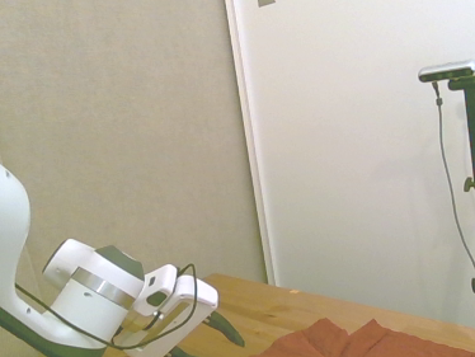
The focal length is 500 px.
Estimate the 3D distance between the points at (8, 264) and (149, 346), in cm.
36.1
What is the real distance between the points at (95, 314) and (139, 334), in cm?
18.4
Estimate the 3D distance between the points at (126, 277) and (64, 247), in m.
0.132
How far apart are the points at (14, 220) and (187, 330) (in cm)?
38.6
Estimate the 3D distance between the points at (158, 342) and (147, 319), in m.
0.077
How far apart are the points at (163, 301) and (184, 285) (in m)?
0.042
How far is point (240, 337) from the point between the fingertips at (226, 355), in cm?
4.9
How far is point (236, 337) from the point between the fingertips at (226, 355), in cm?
5.3
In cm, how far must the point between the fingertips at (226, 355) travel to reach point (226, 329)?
7.1
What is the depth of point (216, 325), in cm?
86.5
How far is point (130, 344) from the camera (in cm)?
86.8
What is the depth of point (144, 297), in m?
0.801
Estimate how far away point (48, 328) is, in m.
0.643
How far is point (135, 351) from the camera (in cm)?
87.7
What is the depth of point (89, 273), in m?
0.698
